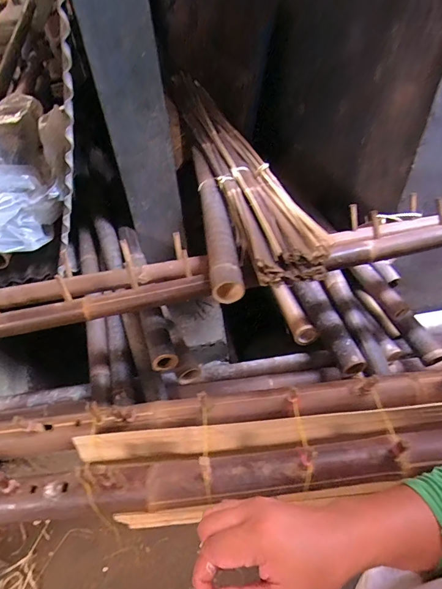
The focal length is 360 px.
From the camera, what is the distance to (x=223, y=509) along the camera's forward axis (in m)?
0.324

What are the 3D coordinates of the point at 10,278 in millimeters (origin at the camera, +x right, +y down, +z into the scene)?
(-868, -64, 1500)

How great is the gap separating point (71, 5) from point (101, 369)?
106.6 centimetres

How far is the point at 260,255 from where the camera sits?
823 mm

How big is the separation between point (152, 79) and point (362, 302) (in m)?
1.089

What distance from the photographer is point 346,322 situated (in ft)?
4.234

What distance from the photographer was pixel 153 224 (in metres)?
1.445

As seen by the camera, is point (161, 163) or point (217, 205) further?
point (161, 163)

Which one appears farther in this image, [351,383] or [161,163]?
[161,163]

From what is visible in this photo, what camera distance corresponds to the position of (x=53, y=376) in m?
2.213

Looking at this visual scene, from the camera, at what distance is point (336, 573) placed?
29.5 centimetres

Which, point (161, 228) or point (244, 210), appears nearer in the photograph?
point (244, 210)

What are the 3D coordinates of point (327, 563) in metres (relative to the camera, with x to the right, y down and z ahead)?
(0.086, 0.219, 0.295)

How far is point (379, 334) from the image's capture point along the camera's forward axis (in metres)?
1.327

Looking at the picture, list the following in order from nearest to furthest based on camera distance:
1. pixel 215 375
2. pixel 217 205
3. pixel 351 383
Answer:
pixel 351 383
pixel 217 205
pixel 215 375

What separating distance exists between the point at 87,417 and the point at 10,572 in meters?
1.051

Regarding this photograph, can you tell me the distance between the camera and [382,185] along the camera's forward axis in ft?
4.322

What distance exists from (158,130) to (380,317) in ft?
3.424

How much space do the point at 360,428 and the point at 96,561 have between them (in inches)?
45.78

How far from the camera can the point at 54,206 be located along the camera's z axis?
4.007 ft

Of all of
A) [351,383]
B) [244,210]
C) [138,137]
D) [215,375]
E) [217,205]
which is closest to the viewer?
[351,383]

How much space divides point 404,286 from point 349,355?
2.014ft

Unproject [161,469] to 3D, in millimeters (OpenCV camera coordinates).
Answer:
(-98, 292, 604)
